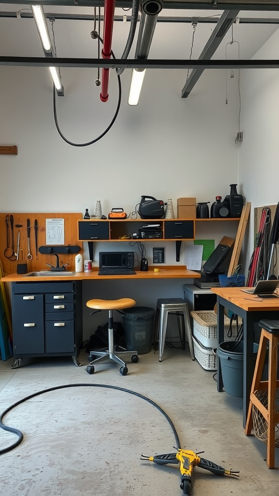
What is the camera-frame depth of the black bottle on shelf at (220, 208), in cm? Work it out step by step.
Edges: (219, 196), (219, 218)
Physical size parallel to the image plane ≈ 27.0 cm
Size in the image = 218 - 196 = 22 px
Focal length ≈ 330 px
Distance = focal length · physical size / size in the image = 330 · 27.0 / 22 = 405.0 cm
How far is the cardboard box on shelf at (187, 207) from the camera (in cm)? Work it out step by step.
Edges: (187, 197), (187, 219)
Physical size parallel to the image plane ≈ 26.8 cm
Size in the image = 219 - 197 = 22 px
Distance = focal length · physical size / size in the image = 330 · 26.8 / 22 = 402.0 cm
